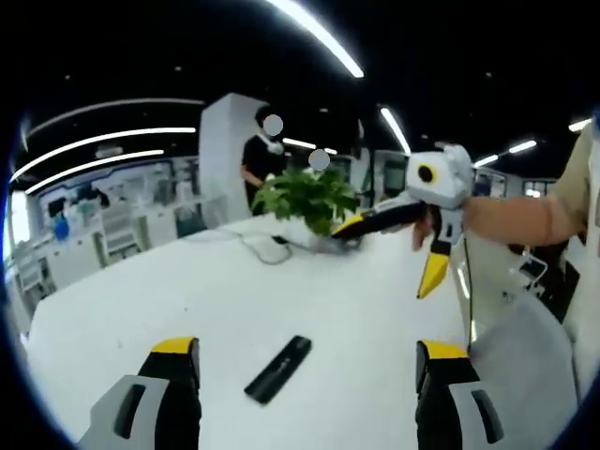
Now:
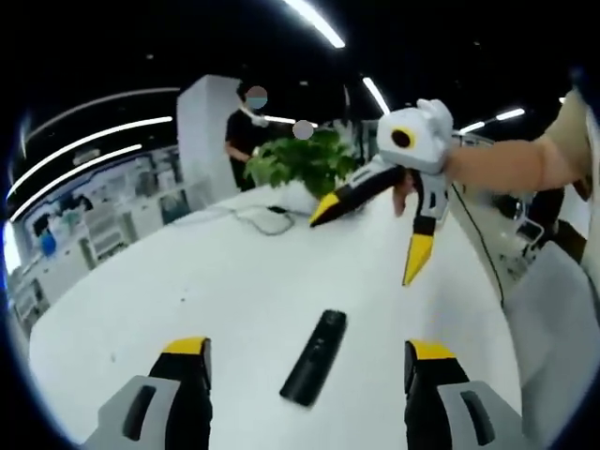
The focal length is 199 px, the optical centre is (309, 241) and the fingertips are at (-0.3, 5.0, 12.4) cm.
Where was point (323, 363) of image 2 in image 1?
[285, 374]
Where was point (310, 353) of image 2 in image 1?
[275, 366]
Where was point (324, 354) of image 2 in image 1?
[287, 368]
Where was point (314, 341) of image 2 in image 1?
[281, 359]
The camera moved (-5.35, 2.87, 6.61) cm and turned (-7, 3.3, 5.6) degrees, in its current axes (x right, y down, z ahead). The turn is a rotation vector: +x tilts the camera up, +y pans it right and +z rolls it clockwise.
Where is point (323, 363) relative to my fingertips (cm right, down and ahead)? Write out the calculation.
In image 1: (285, 374)
Lens distortion: too large to triangulate
Estimated depth ≈ 21.3 cm
Right of the camera ≈ 1.7 cm
Down from the camera ≈ 15.1 cm
From the fingertips = (right, down, depth) - fingertips = (1.7, 15.1, 21.3) - (-0.3, 5.0, 12.4) = (2.0, 10.1, 8.9) cm
Between the fingers? no
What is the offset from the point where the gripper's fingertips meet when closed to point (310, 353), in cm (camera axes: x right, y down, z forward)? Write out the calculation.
In image 1: (275, 366)
Lens distortion: too large to triangulate
Estimated depth ≈ 22.5 cm
Right of the camera ≈ 0.0 cm
Down from the camera ≈ 14.3 cm
From the fingertips = (right, down, depth) - fingertips = (0.0, 14.3, 22.5) - (-0.3, 5.0, 12.4) = (0.3, 9.3, 10.1) cm
Between the fingers? no
